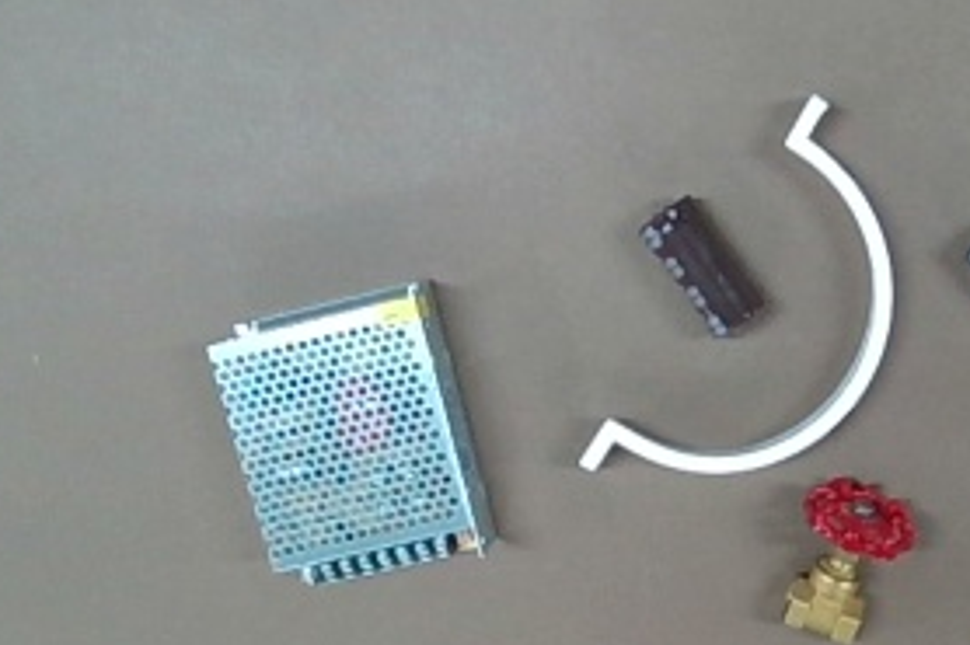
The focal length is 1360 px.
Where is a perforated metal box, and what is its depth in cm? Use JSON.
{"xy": [343, 402], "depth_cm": 61.5}
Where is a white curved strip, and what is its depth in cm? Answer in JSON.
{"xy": [800, 141], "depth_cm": 59.8}
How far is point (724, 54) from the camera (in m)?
0.616
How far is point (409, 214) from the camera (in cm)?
63.5
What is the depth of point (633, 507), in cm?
65.1
